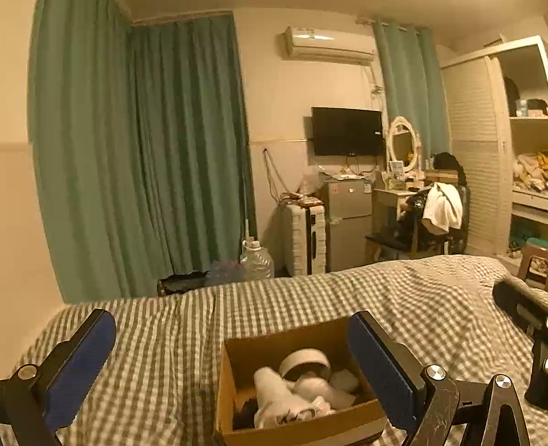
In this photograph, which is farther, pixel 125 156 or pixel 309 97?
pixel 309 97

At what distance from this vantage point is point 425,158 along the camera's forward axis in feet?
8.61

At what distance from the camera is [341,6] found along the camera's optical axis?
83.97 inches

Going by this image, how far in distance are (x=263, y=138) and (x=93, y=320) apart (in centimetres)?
247.2

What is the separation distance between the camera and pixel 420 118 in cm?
254.6

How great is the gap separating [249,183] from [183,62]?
1.28 m

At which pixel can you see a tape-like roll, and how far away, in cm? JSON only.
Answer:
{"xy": [305, 361], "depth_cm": 39.3}

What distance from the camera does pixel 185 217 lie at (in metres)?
2.47

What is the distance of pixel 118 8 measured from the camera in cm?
154.5

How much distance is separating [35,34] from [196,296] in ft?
3.66

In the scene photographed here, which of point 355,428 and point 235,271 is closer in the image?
point 355,428

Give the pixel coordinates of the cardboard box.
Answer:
(299,396)

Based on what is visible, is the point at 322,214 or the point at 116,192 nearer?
the point at 116,192

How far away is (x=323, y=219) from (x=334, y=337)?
69.35 inches

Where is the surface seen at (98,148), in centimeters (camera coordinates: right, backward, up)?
(-96.1, -130.9, 42.5)

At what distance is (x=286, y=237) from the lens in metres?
2.42

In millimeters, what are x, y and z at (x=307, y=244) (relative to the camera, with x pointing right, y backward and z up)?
(264, -2198, -163)

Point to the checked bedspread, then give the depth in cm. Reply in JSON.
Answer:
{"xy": [159, 377], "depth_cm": 40.0}

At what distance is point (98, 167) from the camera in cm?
130.9

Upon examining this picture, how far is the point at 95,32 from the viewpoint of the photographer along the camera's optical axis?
116.6 cm
